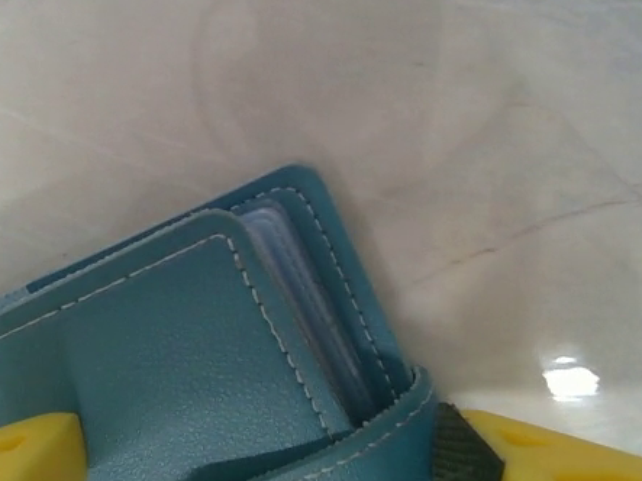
Input: For the gripper to line up with the slate-blue card holder near (186, 370), what vertical move in the tool frame is needed?
Output: Up 1.4 cm
Input: Does reaching the slate-blue card holder near (186, 370) mean moving the hand left or right?
Output: Left
Input: Work out how far the slate-blue card holder near (186, 370) is from the camera's viewpoint.
Output: 8.7 cm
